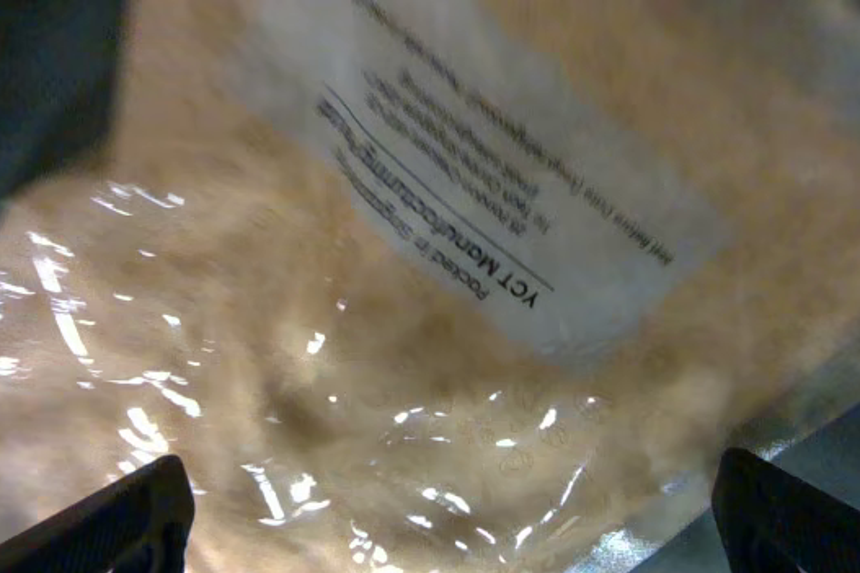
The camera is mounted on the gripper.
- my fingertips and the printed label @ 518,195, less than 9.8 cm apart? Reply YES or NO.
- YES
